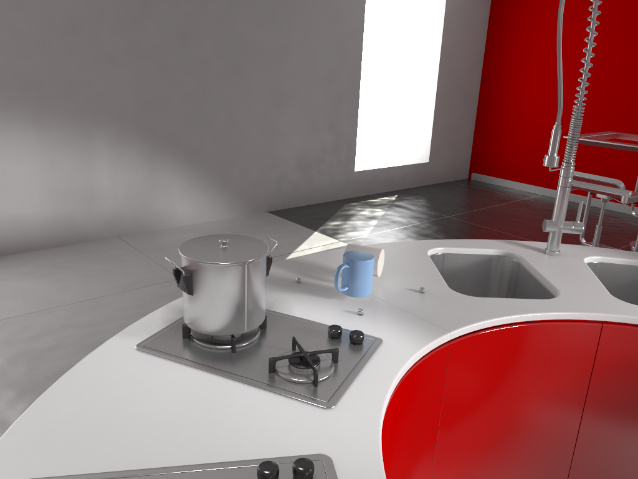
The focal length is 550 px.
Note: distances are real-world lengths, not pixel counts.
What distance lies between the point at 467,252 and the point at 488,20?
19.9 ft

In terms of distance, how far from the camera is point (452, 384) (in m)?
1.36

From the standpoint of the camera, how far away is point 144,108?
444cm

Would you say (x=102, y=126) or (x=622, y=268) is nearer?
(x=622, y=268)

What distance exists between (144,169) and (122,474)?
13.3 feet

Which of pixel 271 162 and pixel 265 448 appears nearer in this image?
pixel 265 448

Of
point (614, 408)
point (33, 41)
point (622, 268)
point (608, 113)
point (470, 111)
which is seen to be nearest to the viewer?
point (614, 408)

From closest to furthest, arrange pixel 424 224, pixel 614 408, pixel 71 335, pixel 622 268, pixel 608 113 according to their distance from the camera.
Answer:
1. pixel 614 408
2. pixel 622 268
3. pixel 71 335
4. pixel 424 224
5. pixel 608 113

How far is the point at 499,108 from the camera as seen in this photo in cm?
711

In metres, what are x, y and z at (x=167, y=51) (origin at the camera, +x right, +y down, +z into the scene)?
(-1.22, -1.51, 4.44)

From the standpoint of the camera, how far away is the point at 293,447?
885 millimetres

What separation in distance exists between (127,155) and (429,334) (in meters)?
3.76

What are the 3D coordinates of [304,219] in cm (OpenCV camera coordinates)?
(-14, -20, 533)

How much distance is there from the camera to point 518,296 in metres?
1.83

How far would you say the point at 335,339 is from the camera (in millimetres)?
1222

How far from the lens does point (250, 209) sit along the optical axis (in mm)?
5389

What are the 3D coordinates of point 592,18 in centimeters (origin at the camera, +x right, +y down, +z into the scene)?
(81, -66, 164)

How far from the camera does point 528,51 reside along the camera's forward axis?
6.68 m

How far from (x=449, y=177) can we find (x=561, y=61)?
5.89m

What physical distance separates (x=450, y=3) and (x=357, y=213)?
2.87 metres

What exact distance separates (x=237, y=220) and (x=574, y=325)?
4.04 meters

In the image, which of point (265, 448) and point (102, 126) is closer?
point (265, 448)

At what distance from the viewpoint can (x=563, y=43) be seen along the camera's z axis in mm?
6356
